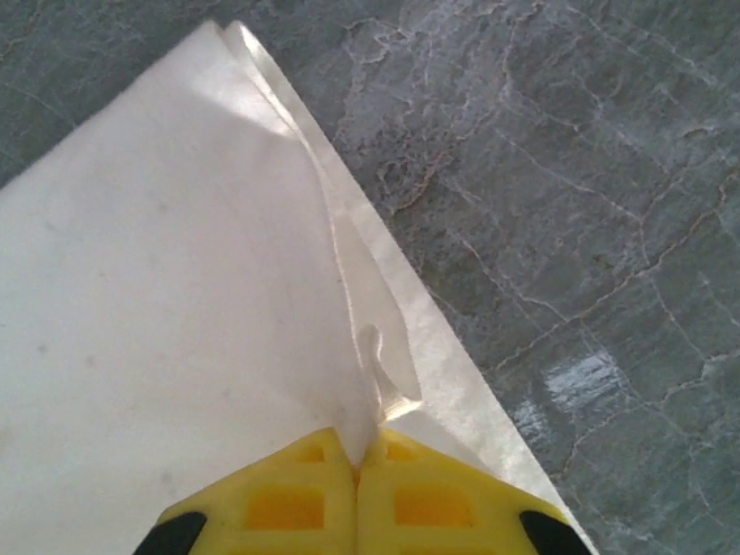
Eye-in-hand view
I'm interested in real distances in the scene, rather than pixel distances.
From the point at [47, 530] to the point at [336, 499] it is 10.3 centimetres.
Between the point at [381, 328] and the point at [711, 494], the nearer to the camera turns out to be the point at [381, 328].
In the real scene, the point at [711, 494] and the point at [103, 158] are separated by 17.8 centimetres, point to point.
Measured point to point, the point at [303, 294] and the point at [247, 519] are 5.5 centimetres apart.
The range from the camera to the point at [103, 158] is 11.7 centimetres.
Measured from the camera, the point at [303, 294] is 11.4 centimetres away.
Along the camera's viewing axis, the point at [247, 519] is 6.7 centimetres out.
